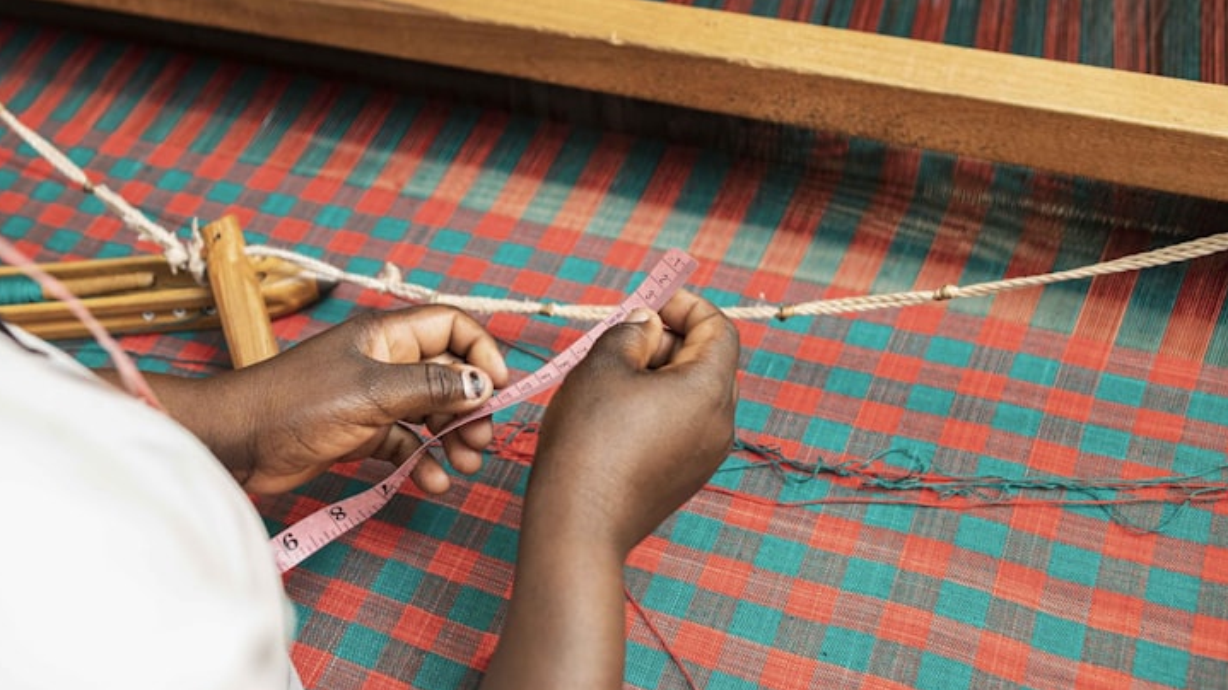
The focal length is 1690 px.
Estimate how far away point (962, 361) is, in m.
0.802
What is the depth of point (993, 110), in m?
0.772
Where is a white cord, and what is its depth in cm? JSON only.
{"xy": [38, 142], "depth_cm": 90.9}
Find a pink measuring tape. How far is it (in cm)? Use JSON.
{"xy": [504, 398], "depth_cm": 76.9}
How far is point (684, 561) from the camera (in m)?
0.747
